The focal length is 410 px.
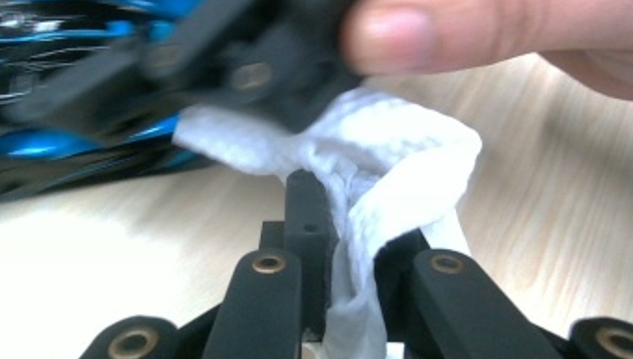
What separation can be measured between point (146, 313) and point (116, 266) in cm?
1.7

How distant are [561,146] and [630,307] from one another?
0.078 m

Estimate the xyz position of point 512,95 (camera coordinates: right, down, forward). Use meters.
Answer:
(0.101, -0.043, 0.212)

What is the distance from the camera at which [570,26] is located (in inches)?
3.04

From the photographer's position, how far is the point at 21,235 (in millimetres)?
118

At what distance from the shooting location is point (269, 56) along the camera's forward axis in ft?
0.241

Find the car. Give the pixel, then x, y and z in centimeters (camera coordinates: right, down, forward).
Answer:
[2,92], at (-8.5, -2.4, 10.4)

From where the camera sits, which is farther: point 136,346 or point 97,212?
point 97,212

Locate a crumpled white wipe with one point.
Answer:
[395,164]

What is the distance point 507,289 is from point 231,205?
0.114 meters

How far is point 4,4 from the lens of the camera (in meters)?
0.114

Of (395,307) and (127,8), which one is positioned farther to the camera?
(127,8)

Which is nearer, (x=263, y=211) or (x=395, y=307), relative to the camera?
(x=395, y=307)

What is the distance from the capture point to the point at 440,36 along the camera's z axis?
0.071 metres

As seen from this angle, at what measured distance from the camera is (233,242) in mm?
137

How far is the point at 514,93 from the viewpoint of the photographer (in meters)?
0.213

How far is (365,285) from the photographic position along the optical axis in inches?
2.63

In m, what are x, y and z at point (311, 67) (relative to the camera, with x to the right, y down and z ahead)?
(-0.001, -0.021, 0.075)

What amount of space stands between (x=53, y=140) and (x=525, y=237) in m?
0.181
